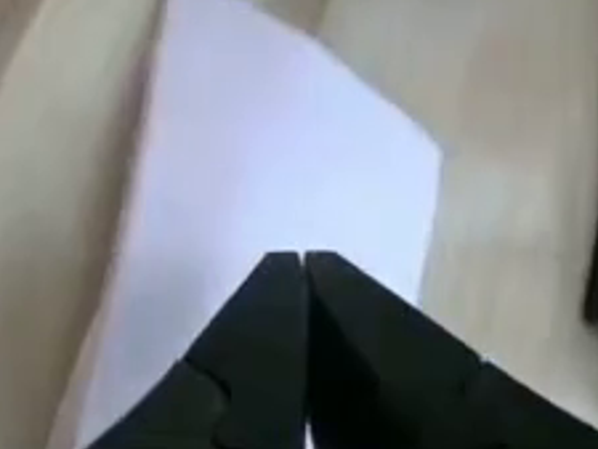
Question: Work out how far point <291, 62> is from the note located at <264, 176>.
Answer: 21 mm

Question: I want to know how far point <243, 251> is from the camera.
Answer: I'd say 140 mm.

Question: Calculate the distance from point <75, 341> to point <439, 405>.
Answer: The distance is about 62 mm.

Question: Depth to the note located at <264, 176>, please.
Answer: It's 144 mm away.

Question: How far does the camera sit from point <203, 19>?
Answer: Approximately 132 mm.

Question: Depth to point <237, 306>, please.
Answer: It's roughly 87 mm from the lens.

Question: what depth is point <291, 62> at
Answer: Maybe 149 mm.

